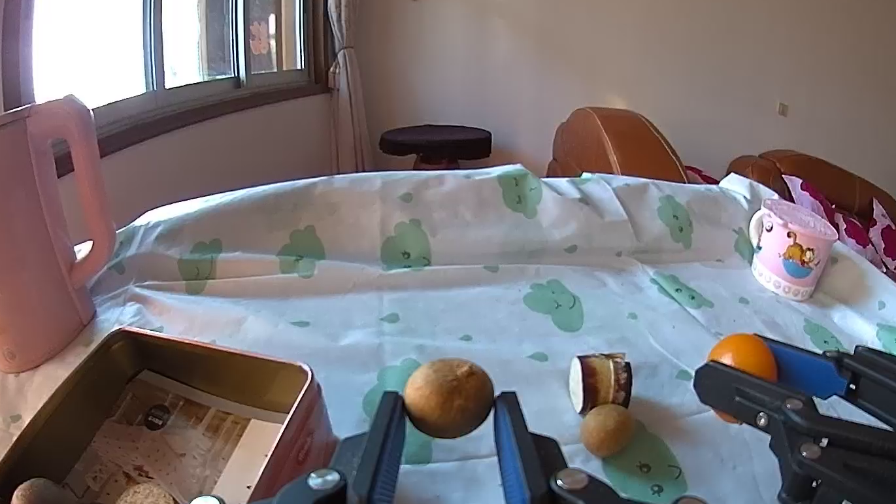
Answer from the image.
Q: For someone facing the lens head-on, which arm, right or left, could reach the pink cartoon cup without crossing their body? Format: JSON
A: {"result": "left"}
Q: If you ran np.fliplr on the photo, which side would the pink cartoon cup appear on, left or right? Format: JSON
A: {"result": "left"}
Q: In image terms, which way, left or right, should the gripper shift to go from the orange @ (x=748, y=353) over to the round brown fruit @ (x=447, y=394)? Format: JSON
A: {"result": "left"}
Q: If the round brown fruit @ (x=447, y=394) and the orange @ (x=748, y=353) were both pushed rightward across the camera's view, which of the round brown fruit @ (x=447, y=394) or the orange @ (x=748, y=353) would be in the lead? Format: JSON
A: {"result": "the orange"}
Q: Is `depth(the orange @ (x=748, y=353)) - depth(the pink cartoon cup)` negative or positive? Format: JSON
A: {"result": "negative"}
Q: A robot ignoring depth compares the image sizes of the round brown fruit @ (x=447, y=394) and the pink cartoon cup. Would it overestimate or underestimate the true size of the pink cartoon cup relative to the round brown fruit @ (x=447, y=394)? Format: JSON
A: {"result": "underestimate"}
